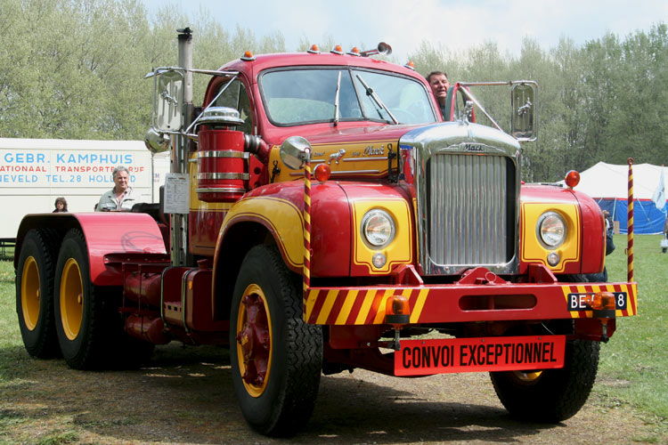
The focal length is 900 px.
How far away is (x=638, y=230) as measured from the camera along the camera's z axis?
43.2 m

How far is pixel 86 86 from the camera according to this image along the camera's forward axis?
1442 inches

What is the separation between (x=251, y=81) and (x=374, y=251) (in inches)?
89.7

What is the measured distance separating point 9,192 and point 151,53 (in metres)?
20.4

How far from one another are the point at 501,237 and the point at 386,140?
915mm

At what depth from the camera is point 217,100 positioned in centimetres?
704

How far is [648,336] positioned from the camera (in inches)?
382

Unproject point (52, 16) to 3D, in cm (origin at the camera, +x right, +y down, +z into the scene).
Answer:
(-1166, -856, 3725)

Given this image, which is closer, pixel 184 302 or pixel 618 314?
pixel 618 314

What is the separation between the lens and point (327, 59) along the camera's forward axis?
6875 mm

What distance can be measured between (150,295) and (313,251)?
2629mm

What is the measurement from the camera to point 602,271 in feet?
18.4

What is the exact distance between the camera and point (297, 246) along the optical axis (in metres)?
4.88

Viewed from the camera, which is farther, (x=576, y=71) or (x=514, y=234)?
(x=576, y=71)

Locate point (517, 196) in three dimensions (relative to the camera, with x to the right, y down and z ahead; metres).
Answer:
(1.11, -0.16, 5.41)

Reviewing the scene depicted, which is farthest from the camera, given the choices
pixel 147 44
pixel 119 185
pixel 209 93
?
pixel 147 44

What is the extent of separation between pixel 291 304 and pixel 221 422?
1238 mm

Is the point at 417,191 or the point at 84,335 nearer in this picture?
the point at 417,191

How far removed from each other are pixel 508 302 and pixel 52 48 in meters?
35.3

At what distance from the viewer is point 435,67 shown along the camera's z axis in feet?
181

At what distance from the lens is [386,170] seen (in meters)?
5.51

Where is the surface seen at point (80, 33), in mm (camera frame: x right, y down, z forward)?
(-10893, -8136, 38594)

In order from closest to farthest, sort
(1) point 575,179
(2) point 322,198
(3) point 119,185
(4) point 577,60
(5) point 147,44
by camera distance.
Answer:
(2) point 322,198, (1) point 575,179, (3) point 119,185, (5) point 147,44, (4) point 577,60
